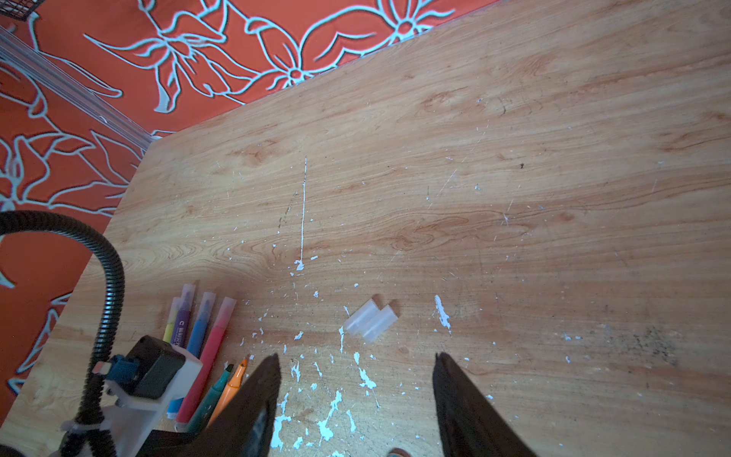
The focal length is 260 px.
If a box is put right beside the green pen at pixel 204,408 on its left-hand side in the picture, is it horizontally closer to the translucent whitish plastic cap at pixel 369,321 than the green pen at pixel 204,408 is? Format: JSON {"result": "no"}
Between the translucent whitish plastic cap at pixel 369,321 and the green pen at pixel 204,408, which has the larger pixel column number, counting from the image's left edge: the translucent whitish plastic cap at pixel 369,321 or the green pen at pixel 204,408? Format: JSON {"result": "the translucent whitish plastic cap"}
